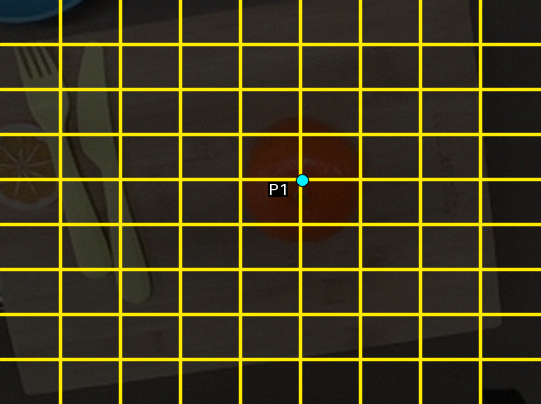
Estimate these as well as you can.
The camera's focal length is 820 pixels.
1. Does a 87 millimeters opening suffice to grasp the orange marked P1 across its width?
Yes.
